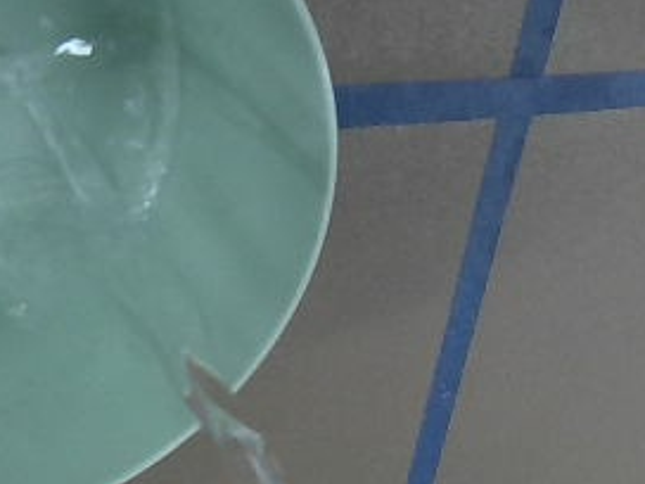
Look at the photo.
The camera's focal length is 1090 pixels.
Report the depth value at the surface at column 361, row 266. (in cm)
Approx. 26.3 centimetres.

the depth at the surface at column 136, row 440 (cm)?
Approx. 20.0 centimetres.

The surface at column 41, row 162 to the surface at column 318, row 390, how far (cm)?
Approx. 10.1 centimetres.

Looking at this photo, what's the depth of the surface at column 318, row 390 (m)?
Approx. 0.277 metres.

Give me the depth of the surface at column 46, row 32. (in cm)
Approx. 19.7 centimetres.

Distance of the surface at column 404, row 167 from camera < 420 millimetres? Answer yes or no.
Yes.

